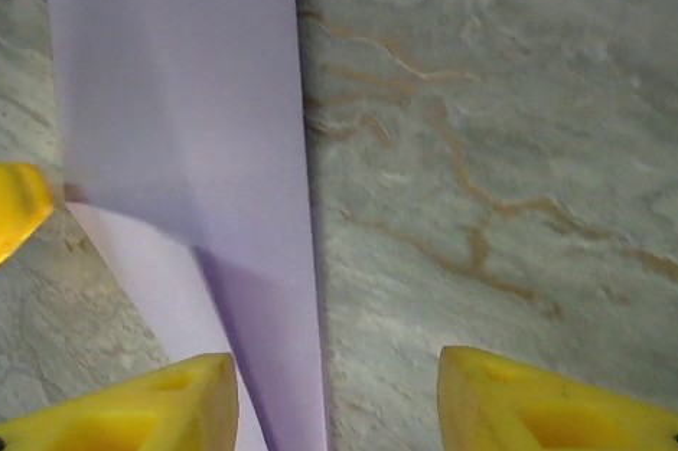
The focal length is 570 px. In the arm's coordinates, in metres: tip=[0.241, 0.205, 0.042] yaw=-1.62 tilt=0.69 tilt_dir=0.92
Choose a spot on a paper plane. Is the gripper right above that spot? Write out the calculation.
Paper plane: pixel (181, 62)
Going straight down, the gripper lands at: (414, 325)
Error right in the picture ≈ -0.064 m
Error up in the picture ≈ 0.059 m
Picture right, in the arm's axes = (cos(yaw), sin(yaw)) = (cos(-1.62), sin(-1.62)) = (-0.049, -0.999)
Picture up, in the arm's axes = (-sin(yaw), cos(yaw)) = (0.999, -0.049)
Move = error right · picture right + error up · picture up = -0.064 · (-0.049, -0.999) + 0.059 · (0.999, -0.049) = (0.062, 0.061) m
New position = tip + move = (0.241, 0.205) + (0.062, 0.061) = (0.303, 0.266) m
Length of the move = √(0.062² + 0.061²) = 0.087 m
Lined up (within 0.02 m)? 0.087 ≥ 0.02, so no
